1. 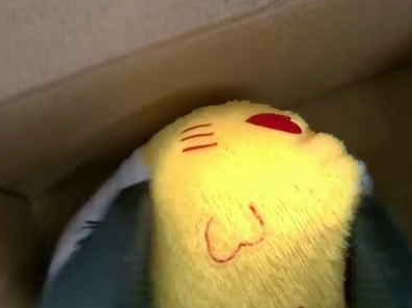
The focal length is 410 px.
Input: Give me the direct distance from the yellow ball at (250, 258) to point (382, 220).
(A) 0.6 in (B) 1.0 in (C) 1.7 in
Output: B
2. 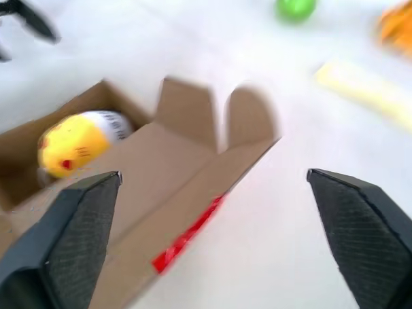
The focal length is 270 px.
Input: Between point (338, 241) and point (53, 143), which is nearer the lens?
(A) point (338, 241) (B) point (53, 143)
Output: A
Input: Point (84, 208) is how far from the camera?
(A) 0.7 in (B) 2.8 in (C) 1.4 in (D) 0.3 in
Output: B
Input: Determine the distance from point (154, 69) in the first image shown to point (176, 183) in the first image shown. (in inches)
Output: 0.9 in.
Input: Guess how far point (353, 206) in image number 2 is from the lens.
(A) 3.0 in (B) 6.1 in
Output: A
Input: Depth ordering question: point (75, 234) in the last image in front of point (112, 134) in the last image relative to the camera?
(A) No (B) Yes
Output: B
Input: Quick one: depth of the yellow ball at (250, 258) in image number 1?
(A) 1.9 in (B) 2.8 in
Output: B
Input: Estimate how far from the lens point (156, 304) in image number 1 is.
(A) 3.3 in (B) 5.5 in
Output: A
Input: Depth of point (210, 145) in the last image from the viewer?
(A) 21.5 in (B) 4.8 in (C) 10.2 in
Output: C
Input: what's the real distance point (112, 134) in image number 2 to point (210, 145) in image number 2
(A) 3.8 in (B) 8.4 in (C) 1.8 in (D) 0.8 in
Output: A
